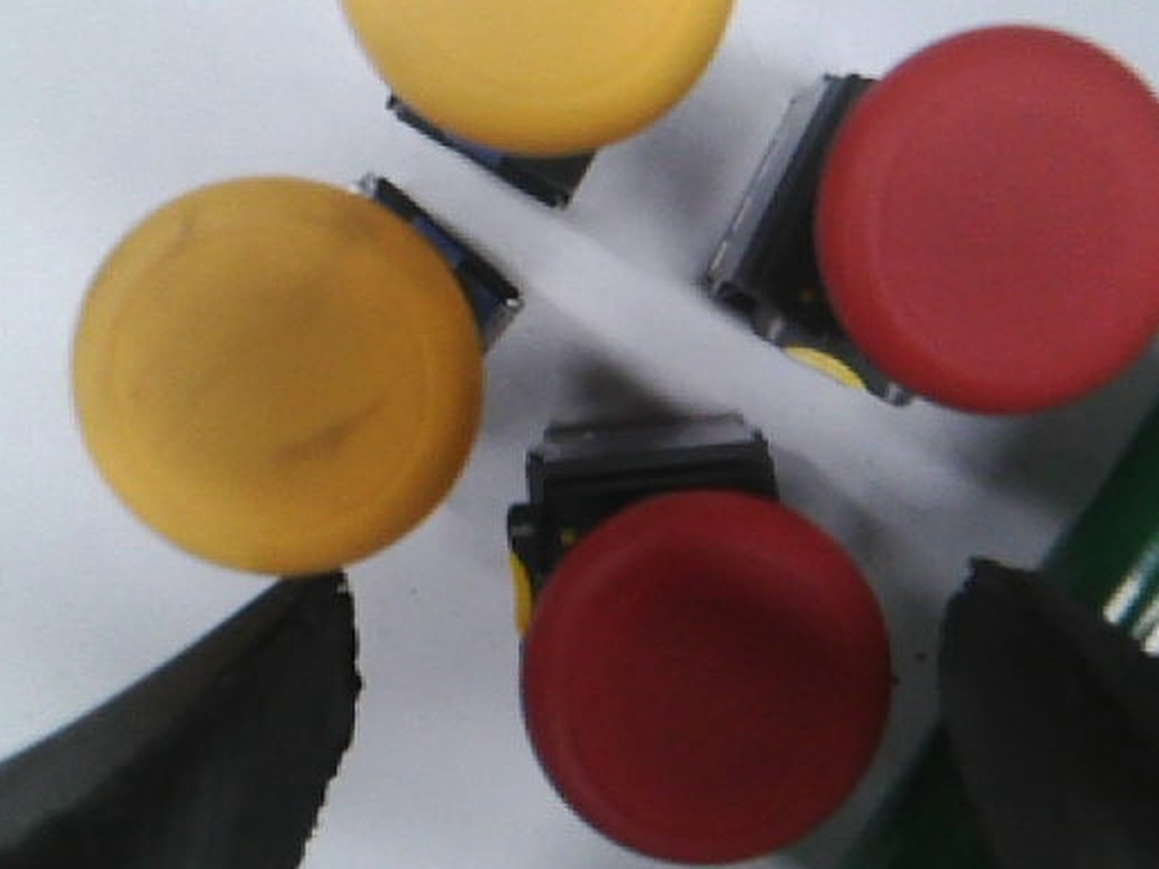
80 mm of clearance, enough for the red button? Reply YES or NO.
YES.

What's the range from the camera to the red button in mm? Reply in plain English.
Depth: 110 mm.

